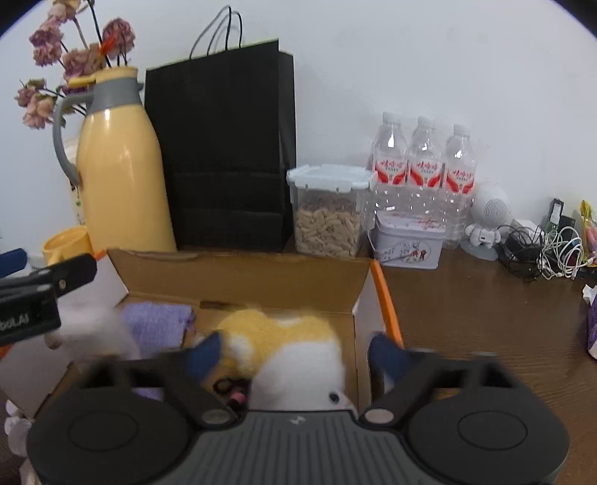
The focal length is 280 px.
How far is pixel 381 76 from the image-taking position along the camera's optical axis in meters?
0.377

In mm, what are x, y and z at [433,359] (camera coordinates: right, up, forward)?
(46, -31, 83)

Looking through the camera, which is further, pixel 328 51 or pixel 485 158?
pixel 485 158

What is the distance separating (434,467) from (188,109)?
486 mm

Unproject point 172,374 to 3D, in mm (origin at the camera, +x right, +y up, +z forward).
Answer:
(-38, -32, 73)

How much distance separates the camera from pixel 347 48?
1.185ft

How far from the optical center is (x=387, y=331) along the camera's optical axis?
0.186 meters

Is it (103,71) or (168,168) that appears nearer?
(103,71)

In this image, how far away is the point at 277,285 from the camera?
29.1cm

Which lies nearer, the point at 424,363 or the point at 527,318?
the point at 424,363

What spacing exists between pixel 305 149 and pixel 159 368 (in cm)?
47.0

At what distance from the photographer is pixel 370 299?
24.9 cm

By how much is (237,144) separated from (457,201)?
373mm

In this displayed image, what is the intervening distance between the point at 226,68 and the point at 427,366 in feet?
1.425

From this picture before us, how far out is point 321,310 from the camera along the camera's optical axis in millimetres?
303

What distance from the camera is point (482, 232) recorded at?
17.07 inches

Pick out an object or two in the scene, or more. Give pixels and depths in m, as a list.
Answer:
- seed container [328, 213]: 0.385 m
- purple cloth [157, 325]: 0.268 m
- tin [409, 243]: 0.382 m

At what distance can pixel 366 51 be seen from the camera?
0.357 meters
